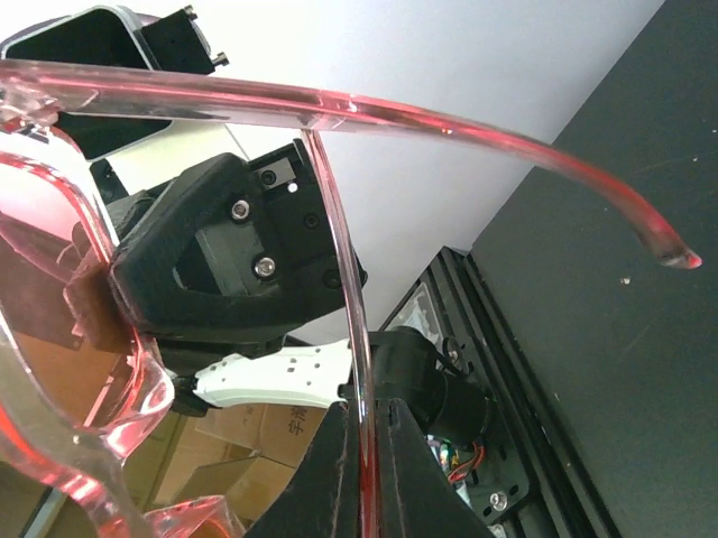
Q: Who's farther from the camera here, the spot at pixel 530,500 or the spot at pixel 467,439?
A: The spot at pixel 467,439
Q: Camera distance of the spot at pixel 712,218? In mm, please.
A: 324 mm
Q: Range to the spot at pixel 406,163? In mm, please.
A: 639 mm
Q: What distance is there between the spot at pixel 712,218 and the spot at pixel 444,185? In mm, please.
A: 369 mm
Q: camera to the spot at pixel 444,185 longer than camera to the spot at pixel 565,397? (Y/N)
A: Y
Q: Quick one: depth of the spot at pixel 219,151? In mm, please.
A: 181 mm
